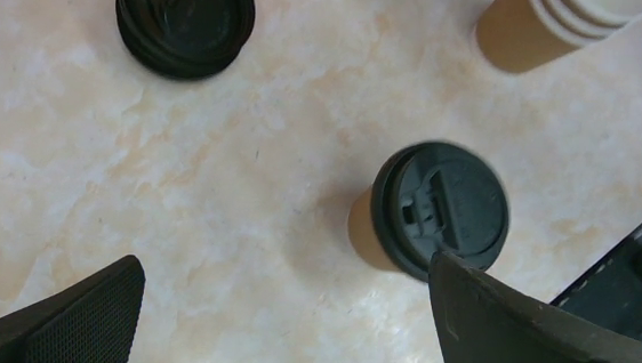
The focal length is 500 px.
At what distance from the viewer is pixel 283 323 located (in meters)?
0.351

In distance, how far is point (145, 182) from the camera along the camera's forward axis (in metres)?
0.343

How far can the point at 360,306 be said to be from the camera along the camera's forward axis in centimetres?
37.2

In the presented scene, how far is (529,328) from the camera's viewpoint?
0.090 metres

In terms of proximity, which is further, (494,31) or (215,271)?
(494,31)

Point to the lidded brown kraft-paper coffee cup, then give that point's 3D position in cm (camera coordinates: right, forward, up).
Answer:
(433, 212), at (6.5, 29.3, -1.9)

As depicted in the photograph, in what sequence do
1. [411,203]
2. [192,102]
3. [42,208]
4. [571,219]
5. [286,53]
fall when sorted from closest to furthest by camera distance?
1. [411,203]
2. [42,208]
3. [192,102]
4. [286,53]
5. [571,219]

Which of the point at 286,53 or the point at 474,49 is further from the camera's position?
the point at 474,49

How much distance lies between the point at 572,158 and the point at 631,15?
147 millimetres

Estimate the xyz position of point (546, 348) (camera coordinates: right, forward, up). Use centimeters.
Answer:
(3.7, 8.3, -2.8)

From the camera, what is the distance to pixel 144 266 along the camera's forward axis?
33.0 cm

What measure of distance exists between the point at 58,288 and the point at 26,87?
14.2 cm

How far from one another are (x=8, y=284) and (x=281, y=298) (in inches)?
7.17

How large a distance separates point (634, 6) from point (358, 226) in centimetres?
24.3

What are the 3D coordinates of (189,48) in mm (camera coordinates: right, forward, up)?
(-91, 336, 91)

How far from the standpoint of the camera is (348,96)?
409mm

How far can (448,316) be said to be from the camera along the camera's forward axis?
132mm

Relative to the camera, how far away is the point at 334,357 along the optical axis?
1.172ft
